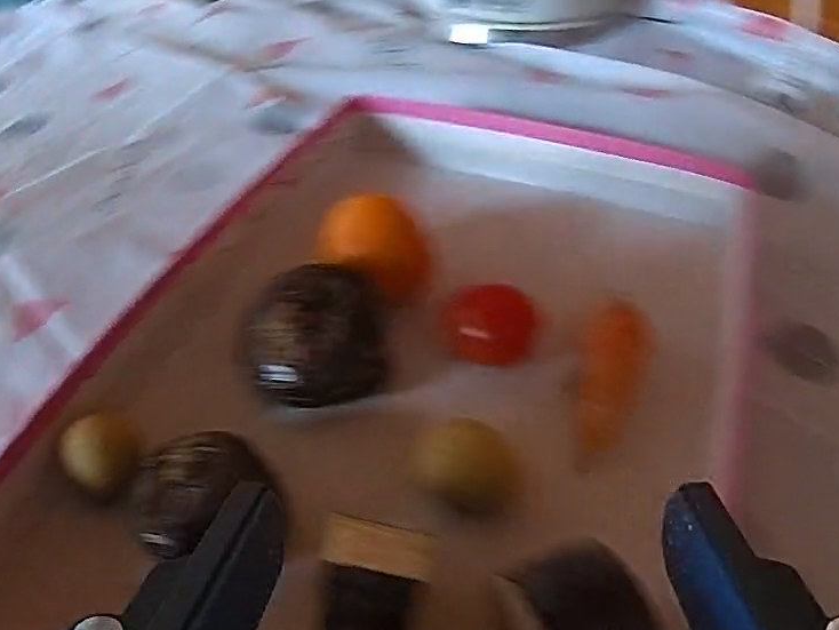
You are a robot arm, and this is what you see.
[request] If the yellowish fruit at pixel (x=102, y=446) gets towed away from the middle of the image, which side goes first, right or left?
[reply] Left.
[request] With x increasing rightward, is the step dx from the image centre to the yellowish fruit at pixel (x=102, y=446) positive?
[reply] No.
